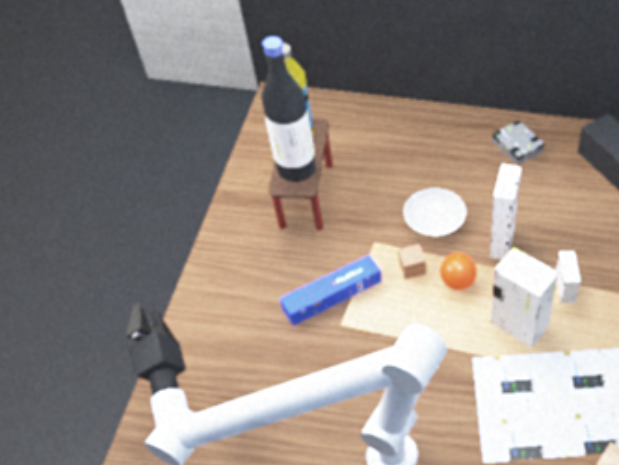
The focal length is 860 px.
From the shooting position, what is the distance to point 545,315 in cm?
152.2

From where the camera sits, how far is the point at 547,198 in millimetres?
1787

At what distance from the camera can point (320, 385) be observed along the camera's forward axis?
3.947 feet

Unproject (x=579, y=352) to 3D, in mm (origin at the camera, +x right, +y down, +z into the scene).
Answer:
(496, 223, 1534)

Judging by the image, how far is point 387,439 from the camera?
4.282ft

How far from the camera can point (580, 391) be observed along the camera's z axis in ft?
4.862

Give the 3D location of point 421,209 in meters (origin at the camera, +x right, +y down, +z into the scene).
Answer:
(0.230, -0.049, 1.797)

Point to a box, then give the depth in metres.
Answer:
(331,291), 1.648 metres

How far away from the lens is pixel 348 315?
1656 mm

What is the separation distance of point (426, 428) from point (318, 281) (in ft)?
1.179

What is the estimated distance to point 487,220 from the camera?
176.6cm

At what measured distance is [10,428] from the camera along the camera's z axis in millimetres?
2624

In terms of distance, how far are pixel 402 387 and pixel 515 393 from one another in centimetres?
43.9
